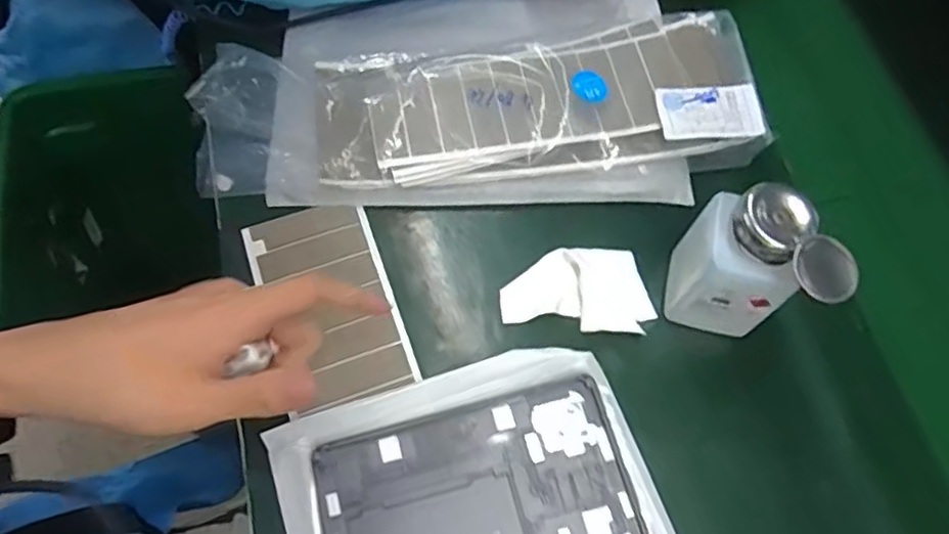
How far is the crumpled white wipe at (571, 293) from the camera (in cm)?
41.6
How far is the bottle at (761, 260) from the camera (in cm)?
37.1
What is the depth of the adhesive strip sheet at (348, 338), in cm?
41.1
